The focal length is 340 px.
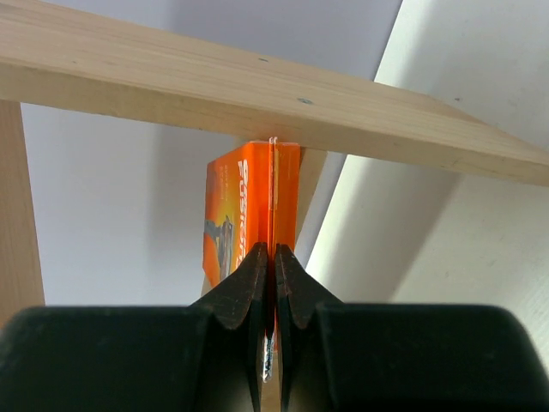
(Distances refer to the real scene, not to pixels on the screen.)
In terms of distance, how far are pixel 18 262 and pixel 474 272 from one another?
1.433 feet

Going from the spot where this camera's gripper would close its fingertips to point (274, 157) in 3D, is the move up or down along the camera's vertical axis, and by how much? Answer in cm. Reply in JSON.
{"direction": "up", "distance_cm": 3.8}

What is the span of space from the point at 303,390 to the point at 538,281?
0.283 metres

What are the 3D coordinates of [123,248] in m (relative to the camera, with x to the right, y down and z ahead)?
(-0.246, 0.072, 0.554)

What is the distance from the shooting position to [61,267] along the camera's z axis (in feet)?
1.788

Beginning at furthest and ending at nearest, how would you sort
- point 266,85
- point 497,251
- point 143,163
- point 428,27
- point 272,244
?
1. point 143,163
2. point 428,27
3. point 497,251
4. point 266,85
5. point 272,244

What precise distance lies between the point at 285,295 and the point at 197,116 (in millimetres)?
95

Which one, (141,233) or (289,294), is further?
(141,233)

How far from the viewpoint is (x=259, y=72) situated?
9.29 inches

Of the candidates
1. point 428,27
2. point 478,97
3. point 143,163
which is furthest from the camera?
point 143,163

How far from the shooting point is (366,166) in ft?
1.616

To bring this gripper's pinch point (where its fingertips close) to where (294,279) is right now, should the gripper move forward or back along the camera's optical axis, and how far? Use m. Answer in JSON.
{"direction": "back", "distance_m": 0.049}

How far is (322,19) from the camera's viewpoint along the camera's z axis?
1.436 ft

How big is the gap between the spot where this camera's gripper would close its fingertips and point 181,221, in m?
0.429

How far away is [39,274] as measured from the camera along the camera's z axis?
390mm

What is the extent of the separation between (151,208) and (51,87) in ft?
1.350

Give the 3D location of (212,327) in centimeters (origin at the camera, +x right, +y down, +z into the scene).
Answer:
(-0.7, 1.5, 4.0)

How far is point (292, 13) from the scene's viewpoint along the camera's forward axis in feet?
1.398

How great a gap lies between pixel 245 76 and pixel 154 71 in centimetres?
6.3

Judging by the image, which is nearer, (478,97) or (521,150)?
(521,150)

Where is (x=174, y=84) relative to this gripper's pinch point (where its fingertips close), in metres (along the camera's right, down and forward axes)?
(-0.042, -0.074, 0.006)

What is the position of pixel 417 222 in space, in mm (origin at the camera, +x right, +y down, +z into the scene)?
(165, 21, 385)

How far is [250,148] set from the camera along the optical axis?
144 millimetres

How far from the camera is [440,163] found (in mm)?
193

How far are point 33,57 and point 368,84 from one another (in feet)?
0.919

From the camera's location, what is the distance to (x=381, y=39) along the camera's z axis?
469 millimetres

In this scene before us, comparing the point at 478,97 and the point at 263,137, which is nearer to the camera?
the point at 263,137
